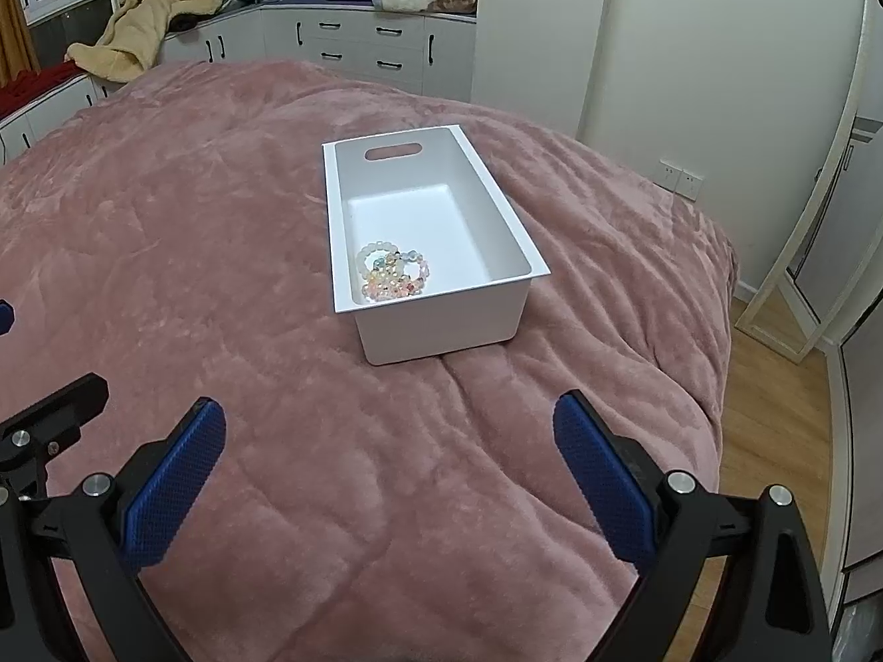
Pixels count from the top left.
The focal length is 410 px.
Input: Let me know the depth of the white rectangular bin. Measure in centimetres. Format: JSON
Output: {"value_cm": 58.1}
Input: How far is the white rectangular bin seen at (418, 190) to the pink blanket seen at (392, 516) in centimetres? Format: JSON
Output: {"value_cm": 43.7}
Input: Is the white rectangular bin's width bigger than 13 centimeters? Format: JSON
Output: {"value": true}
